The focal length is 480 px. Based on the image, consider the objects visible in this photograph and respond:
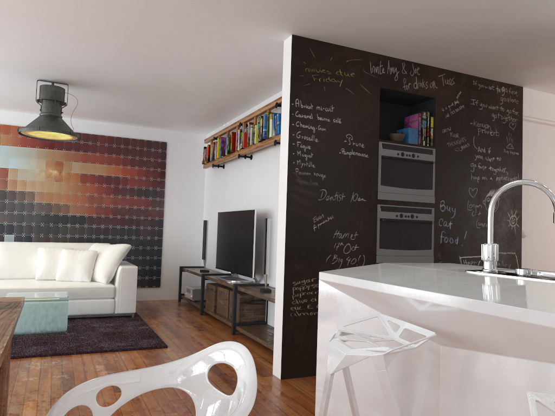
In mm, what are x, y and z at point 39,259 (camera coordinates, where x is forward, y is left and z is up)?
(5496, 2718, -592)

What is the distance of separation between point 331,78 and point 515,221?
89.2 inches

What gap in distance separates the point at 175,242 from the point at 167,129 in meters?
1.68

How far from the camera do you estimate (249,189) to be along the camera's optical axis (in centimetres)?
565

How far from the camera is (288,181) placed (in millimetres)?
3490

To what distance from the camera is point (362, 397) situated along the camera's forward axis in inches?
76.4

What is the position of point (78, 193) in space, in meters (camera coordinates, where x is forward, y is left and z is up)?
(6.58, 2.73, 0.20)

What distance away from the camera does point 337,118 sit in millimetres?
3682

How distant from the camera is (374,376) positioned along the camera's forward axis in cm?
190

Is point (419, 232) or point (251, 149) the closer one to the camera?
point (419, 232)

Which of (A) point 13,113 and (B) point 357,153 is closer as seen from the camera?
(B) point 357,153

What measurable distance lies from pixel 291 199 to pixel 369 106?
3.35 feet

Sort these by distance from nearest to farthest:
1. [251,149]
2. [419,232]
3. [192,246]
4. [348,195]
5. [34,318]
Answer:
1. [348,195]
2. [419,232]
3. [34,318]
4. [251,149]
5. [192,246]

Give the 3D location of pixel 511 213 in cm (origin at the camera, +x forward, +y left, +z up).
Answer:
(446, -217, -5)

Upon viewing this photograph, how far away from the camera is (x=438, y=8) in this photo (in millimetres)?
3070

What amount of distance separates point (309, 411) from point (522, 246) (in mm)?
2954

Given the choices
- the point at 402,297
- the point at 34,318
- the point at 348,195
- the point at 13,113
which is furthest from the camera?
the point at 13,113

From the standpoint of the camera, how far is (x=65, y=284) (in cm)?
525

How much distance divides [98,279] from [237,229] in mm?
1666

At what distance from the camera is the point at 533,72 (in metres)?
4.17

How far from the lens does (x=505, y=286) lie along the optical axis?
1.62m

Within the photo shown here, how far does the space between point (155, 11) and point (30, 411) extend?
2.59 metres

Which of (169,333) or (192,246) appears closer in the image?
(169,333)
